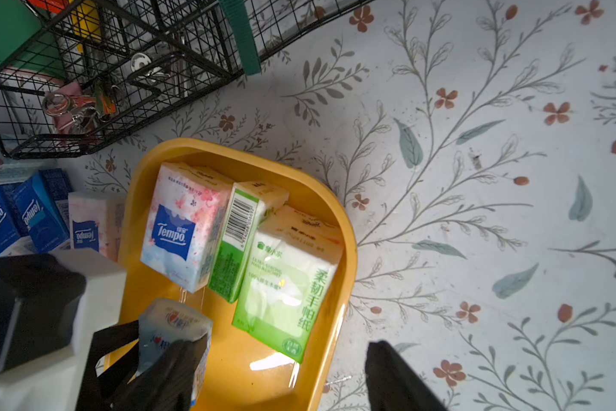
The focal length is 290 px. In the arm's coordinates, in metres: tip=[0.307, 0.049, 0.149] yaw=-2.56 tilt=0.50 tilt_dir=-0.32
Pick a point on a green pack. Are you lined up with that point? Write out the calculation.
Green pack: pixel (257, 199)
Where the gripper would land: (327, 272)
Error right in the picture ~ -0.048 m
Error up in the picture ~ 0.038 m
Picture right, in the arm's axes = (cos(yaw), sin(yaw)) = (cos(-2.56), sin(-2.56)) = (-0.836, -0.549)
Picture up, in the arm's axes = (-sin(yaw), cos(yaw)) = (0.549, -0.836)
Move = error right * picture right + error up * picture up = -0.048 * (-0.836, -0.549) + 0.038 * (0.549, -0.836) = (0.061, -0.005) m
Target = tip + move = (0.307, 0.049) + (0.061, -0.005) = (0.368, 0.044) m
Distance to move = sqrt(0.061**2 + (-0.005)**2) = 0.061 m
Lined up (within 0.02 m)? 0.061 >= 0.02, so no
